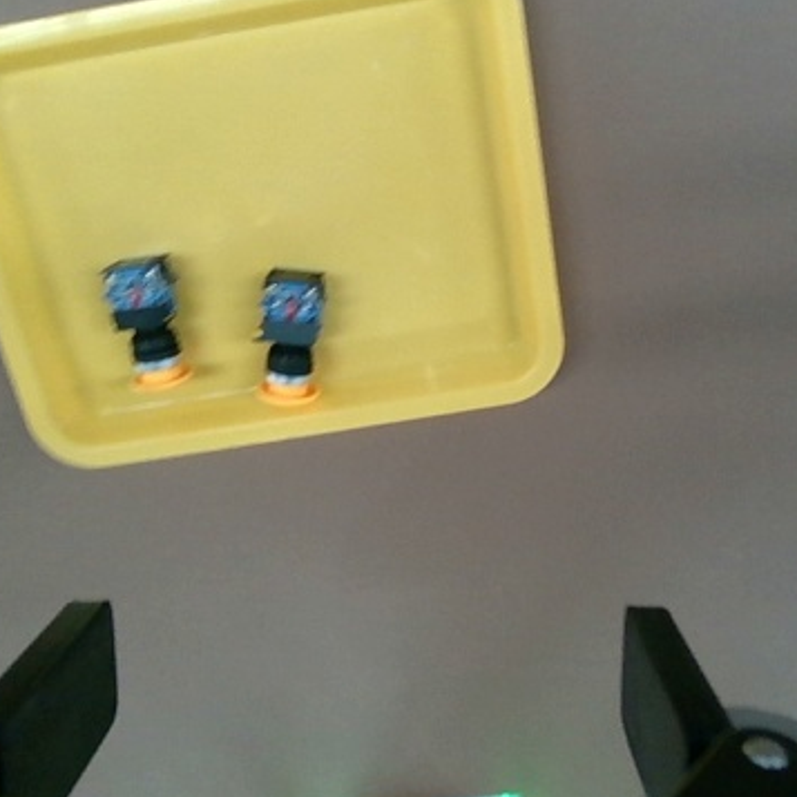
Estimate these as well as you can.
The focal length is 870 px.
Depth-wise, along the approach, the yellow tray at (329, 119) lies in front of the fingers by 36 cm.
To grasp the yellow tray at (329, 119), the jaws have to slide left.
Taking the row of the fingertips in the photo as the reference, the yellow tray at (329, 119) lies above it.
